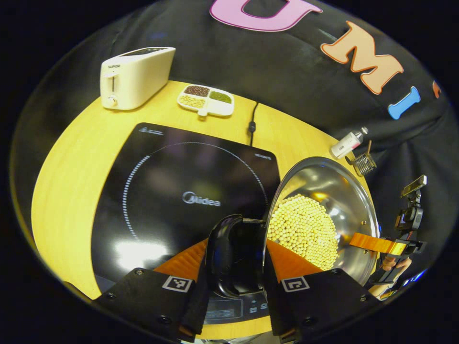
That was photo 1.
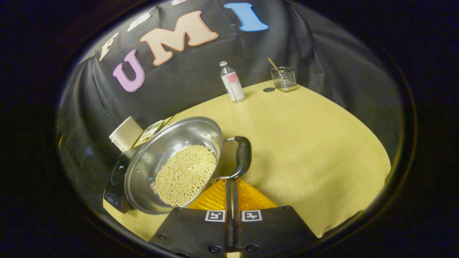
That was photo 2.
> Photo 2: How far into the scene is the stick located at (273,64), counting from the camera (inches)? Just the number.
14.7
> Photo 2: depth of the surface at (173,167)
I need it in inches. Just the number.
9.5
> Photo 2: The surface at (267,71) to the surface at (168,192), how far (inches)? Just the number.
25.8
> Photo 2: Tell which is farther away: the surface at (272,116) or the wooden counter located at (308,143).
surface at (272,116)
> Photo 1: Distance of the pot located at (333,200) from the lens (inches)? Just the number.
8.7
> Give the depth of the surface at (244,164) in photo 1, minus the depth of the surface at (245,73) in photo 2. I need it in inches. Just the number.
-9.3
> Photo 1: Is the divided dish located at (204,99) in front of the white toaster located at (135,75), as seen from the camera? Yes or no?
no
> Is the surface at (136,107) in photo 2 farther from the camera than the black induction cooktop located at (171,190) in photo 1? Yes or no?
yes
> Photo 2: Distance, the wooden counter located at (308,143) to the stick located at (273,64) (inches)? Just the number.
15.6
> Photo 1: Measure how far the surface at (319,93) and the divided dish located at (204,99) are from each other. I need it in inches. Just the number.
16.1
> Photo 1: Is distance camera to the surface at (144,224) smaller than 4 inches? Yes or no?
no
